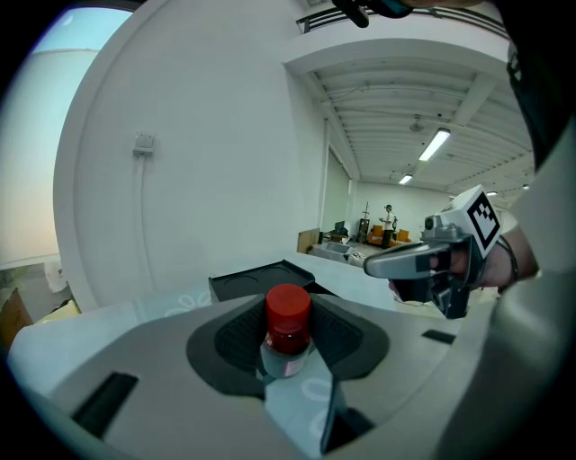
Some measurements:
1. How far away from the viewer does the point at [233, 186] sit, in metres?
0.707 metres
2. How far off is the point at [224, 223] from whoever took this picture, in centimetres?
70.0 centimetres
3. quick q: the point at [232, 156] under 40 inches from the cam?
yes
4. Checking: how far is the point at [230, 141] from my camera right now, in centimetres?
62.8 centimetres
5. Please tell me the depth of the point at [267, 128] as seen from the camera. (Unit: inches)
32.3 inches
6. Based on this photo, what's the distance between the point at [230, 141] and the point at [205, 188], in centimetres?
29.7 centimetres
